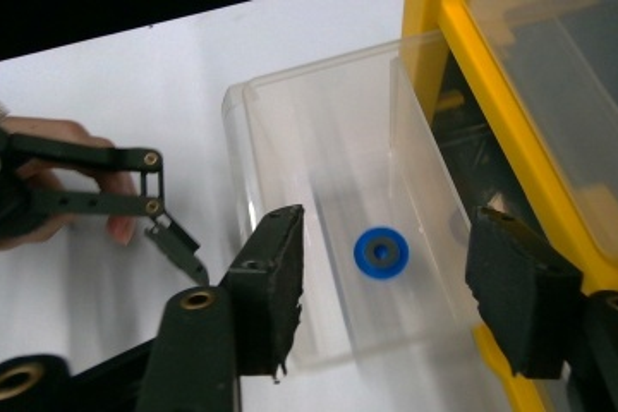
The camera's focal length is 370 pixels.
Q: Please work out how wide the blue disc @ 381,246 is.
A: The blue disc @ 381,246: about 2.9 centimeters.
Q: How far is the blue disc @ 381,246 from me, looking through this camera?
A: Depth: 20.5 centimeters.
